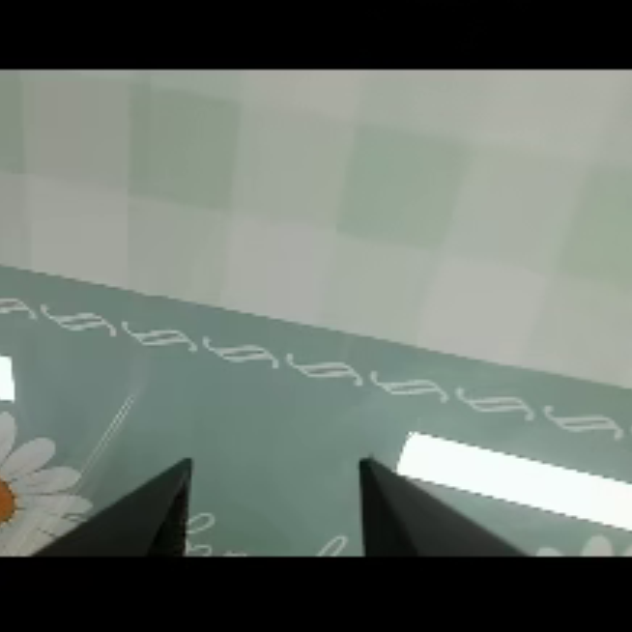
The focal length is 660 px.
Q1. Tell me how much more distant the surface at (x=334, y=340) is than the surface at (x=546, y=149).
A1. ~41 millimetres

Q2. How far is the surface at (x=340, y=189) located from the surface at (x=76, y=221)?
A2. ~107 millimetres

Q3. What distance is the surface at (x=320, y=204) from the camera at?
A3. ~254 millimetres

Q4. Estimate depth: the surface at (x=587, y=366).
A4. ~274 millimetres

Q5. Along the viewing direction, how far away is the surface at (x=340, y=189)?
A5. ~250 millimetres

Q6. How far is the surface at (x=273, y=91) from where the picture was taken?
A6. ~237 millimetres

